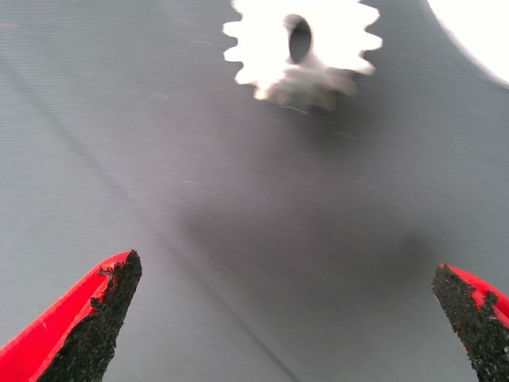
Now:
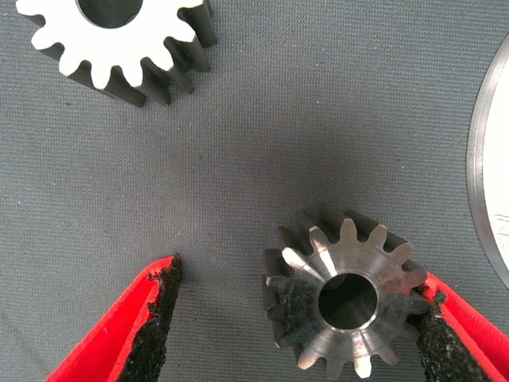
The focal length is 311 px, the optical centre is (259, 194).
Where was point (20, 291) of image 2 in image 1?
[58, 96]
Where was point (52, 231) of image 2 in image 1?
[71, 40]
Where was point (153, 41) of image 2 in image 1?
out of view
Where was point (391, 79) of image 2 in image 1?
out of view
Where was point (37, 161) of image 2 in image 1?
out of view
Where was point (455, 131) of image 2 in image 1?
out of view
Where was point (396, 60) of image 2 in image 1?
out of view
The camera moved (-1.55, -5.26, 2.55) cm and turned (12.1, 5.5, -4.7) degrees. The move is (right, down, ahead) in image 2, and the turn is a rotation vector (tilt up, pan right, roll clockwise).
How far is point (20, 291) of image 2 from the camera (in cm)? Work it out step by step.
Match in image 1: (58, 96)
Lens distortion: small
Corrected for the turn = (58, 96) rotated by (-12.1, -5.5, 4.7) degrees = (31, 143)
Disparity in y = 143 - 291 = -148 px
Pixels from centre = 143 - 194 = -51 px
Depth = (focal length * move down - pixels from centre * move ahead) / disparity = (311 * (-5.26) - (-51) * 2.55) / (-148) = (-1635.86 - (-130.05)) / (-148) = -1505.81 / (-148) = 10.2 cm
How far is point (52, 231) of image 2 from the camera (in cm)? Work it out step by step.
Match in image 1: (71, 40)
Lens distortion: small
Corrected for the turn = (71, 40) rotated by (-12.1, -5.5, 4.7) degrees = (57, 93)
Disparity in y = 93 - 231 = -138 px
Pixels from centre = 93 - 194 = -101 px
Depth = (focal length * move down - pixels from centre * move ahead) / disparity = (311 * (-5.26) - (-101) * 2.55) / (-138) = (-1635.86 - (-257.55)) / (-138) = -1378.31 / (-138) = 10.0 cm
